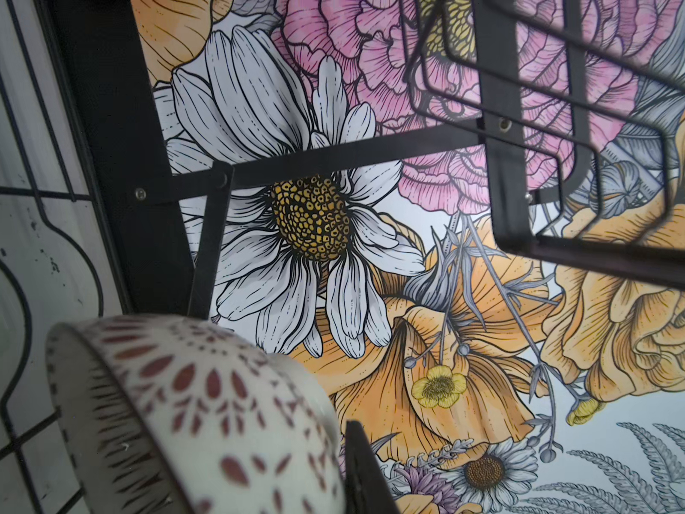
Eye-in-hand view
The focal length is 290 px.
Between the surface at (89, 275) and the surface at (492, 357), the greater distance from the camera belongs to the surface at (492, 357).
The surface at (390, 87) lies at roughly 0.29m from the camera.
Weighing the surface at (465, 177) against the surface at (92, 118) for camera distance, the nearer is the surface at (92, 118).
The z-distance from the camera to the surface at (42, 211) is 0.12m.
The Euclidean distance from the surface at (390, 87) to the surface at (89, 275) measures 0.28m.
